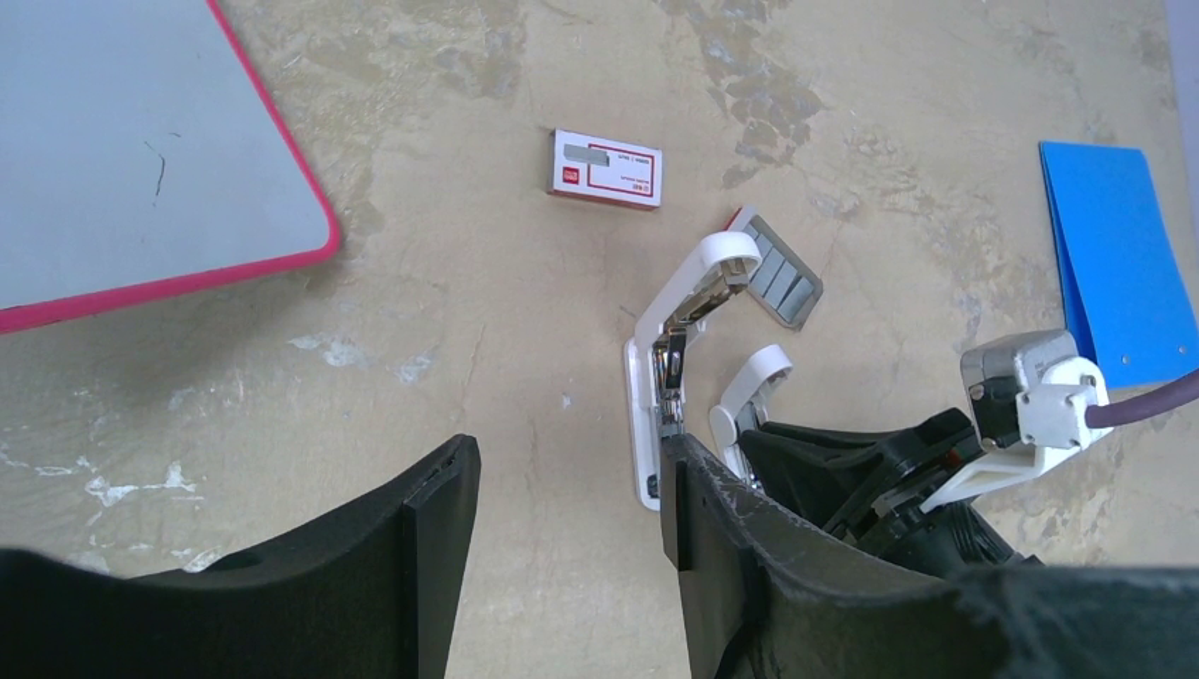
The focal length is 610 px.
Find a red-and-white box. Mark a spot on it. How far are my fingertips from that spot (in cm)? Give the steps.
Where the fingertips would meet: pixel (576, 448), depth: about 14.8 cm
Red-and-white box: pixel (605, 170), depth: about 36.1 cm
Forward = object depth - fingertip depth = 36.1 - 14.8 = 21.3 cm
Right of the fingertips: about 0.6 cm
Down from the fingertips: about -12.9 cm
Distance = sqrt(forward^2 + right^2 + down^2) = sqrt(21.3^2 + 0.6^2 + (-12.9)^2) = 24.9 cm
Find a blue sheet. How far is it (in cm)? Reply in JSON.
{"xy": [1130, 317], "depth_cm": 54.1}
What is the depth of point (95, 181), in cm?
19.9
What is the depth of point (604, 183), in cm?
36.0
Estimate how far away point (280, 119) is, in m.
0.30
